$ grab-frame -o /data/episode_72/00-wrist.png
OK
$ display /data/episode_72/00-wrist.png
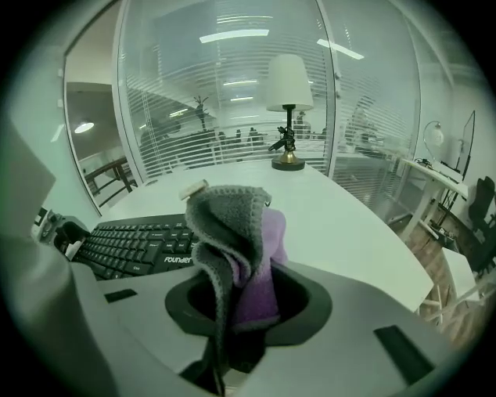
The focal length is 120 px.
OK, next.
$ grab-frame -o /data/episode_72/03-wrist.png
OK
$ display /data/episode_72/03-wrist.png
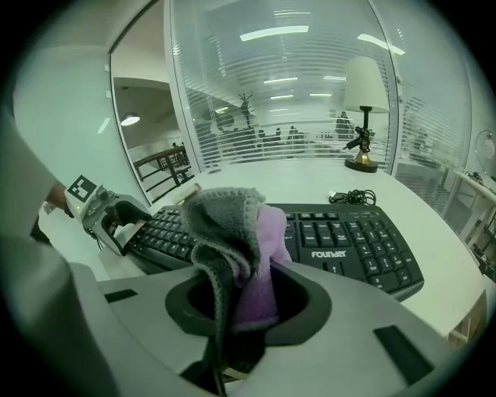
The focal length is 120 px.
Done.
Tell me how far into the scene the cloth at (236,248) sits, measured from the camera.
0.071 m.
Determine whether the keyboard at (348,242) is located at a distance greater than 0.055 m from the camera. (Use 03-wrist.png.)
Yes.
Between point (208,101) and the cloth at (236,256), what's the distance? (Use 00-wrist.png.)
0.613 m.
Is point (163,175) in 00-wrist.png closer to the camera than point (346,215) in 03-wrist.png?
No.
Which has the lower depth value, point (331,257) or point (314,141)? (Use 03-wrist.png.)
Point (331,257).
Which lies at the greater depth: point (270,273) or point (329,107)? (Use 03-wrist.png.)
Point (329,107).
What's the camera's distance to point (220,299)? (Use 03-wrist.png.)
0.064 m.
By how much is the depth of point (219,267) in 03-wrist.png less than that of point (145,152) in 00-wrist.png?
0.437 m.
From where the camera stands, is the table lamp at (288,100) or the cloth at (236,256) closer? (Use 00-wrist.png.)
The cloth.
